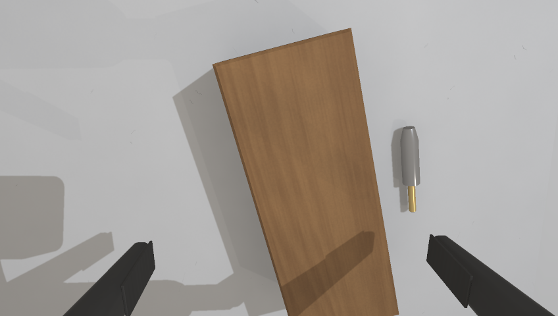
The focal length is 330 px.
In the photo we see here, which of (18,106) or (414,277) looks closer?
(18,106)

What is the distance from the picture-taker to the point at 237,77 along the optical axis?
0.13 m

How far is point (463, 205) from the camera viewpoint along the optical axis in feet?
0.66

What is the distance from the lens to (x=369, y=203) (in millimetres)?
150

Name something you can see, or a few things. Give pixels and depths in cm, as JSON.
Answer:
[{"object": "block", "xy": [312, 174], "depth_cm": 14.4}, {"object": "plug", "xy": [410, 163], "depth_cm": 18.0}]

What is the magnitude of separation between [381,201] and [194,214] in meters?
0.11

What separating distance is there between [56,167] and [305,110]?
13.8 cm

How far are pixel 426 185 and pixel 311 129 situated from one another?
9.6cm

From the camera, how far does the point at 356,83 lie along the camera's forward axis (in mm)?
133

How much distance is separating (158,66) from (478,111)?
0.17m

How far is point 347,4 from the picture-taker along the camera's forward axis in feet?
0.53

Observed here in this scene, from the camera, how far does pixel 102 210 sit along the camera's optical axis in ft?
0.61

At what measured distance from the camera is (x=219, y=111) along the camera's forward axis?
0.571 ft

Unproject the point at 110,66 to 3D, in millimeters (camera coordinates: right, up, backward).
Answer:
(-83, 45, -164)

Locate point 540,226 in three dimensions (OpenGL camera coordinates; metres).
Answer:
(0.163, -0.043, -0.208)

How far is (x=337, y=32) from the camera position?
0.13 m

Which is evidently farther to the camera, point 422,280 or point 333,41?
point 422,280

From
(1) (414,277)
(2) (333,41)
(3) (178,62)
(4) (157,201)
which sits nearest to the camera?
(2) (333,41)
